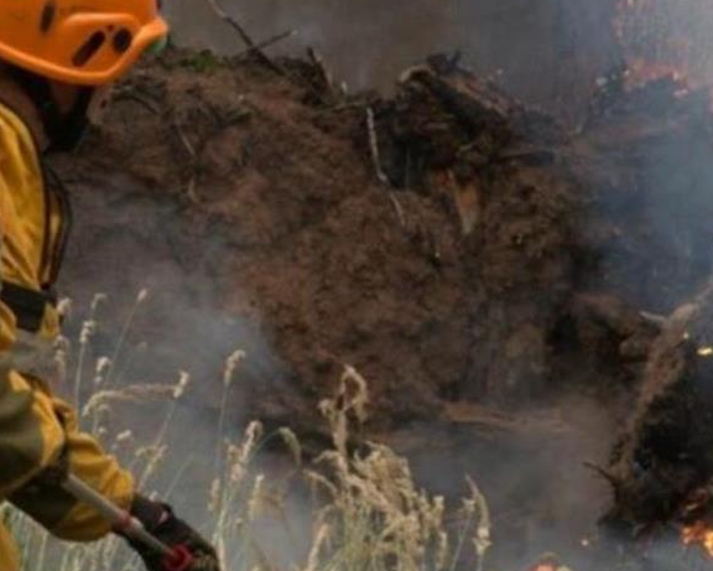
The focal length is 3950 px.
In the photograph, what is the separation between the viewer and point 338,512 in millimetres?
11457

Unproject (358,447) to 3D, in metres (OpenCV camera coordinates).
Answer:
(0.01, 0.50, 12.29)

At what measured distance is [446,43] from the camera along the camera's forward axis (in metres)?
16.8

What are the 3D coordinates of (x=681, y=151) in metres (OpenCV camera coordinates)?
(1.07, -0.44, 12.99)

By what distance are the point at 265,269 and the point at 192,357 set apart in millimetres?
467

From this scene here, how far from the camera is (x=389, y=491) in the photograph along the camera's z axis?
6735 millimetres

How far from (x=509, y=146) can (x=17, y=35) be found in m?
6.65

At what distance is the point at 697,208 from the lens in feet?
42.5

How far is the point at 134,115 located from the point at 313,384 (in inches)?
43.4

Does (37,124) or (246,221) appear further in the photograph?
(246,221)

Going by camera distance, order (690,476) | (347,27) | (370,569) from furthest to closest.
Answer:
(347,27)
(690,476)
(370,569)

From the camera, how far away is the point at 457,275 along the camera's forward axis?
1290 cm

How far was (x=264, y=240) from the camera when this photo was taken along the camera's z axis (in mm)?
12763

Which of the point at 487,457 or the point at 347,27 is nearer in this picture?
the point at 487,457

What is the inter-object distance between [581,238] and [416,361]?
70 centimetres

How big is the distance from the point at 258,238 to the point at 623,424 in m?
1.40

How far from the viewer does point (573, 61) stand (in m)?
16.4

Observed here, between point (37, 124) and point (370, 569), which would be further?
point (370, 569)

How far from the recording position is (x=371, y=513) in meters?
11.8

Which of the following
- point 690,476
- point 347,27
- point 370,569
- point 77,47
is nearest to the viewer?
point 77,47

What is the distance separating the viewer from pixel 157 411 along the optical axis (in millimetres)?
12087

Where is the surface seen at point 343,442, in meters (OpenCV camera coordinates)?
(-0.02, 0.28, 7.03)

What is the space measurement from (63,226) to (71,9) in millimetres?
358
